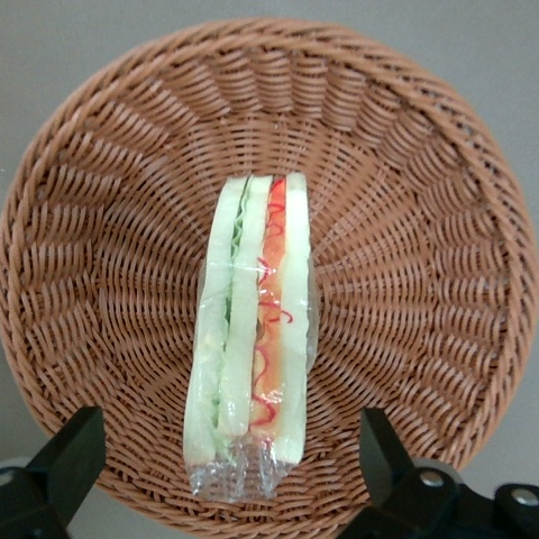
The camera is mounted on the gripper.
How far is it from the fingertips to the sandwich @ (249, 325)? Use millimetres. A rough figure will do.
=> 42 millimetres
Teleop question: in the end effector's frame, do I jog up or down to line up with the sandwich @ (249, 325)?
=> up
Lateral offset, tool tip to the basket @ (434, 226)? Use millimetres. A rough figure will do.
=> 112 millimetres right
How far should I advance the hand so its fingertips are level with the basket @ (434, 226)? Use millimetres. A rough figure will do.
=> 108 millimetres
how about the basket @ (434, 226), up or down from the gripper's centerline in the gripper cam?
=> up
